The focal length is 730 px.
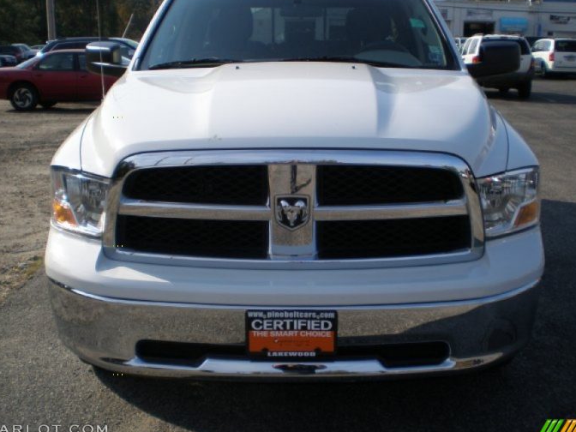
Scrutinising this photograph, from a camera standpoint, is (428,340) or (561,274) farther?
(561,274)

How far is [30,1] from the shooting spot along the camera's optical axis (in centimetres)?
6889

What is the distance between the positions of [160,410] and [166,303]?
77 cm

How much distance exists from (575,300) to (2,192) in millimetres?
5804

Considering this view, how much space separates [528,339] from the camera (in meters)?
2.84

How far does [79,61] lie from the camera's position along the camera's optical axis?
17.1 metres

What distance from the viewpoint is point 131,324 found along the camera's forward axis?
262cm

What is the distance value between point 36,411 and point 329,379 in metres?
1.34

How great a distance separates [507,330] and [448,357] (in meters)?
0.24

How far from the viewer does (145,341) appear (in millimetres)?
2655

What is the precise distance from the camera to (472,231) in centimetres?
270

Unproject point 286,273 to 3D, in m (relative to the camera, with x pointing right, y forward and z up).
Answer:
(0.00, 2.60, -0.21)

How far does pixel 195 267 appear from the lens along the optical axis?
2.66 m

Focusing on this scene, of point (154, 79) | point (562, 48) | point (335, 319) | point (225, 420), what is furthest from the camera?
point (562, 48)

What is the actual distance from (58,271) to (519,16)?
6935cm

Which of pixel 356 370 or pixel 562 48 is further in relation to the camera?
pixel 562 48

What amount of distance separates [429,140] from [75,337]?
1.51 metres

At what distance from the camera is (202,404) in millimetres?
3182

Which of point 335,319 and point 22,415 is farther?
point 22,415

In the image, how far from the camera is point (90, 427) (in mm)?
3003

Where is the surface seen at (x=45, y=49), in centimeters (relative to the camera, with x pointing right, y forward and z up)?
(-829, 2475, 569)

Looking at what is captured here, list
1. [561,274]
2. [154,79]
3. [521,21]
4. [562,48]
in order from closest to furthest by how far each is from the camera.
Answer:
[154,79], [561,274], [562,48], [521,21]

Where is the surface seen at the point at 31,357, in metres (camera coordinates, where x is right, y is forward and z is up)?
(-1.28, 3.63, -0.70)
